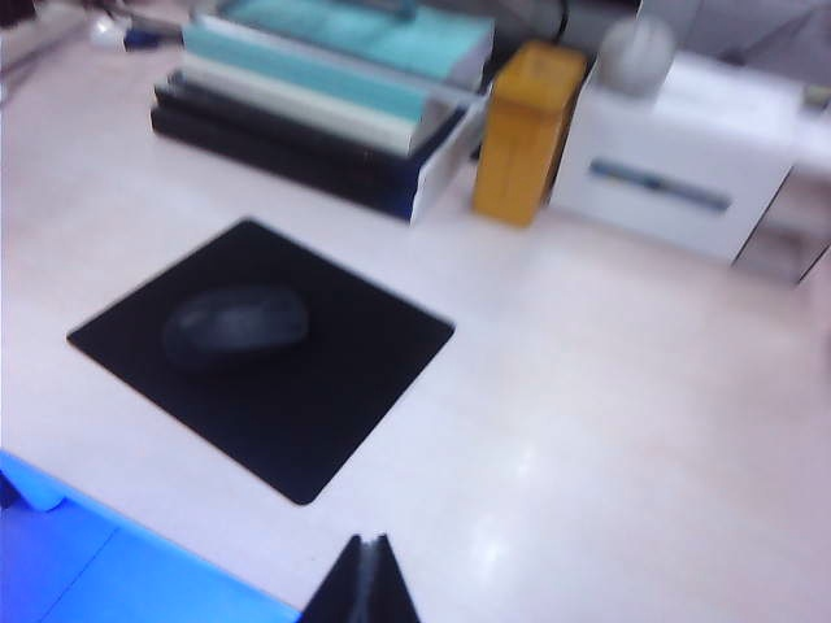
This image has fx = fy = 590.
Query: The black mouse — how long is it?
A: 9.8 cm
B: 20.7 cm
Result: A
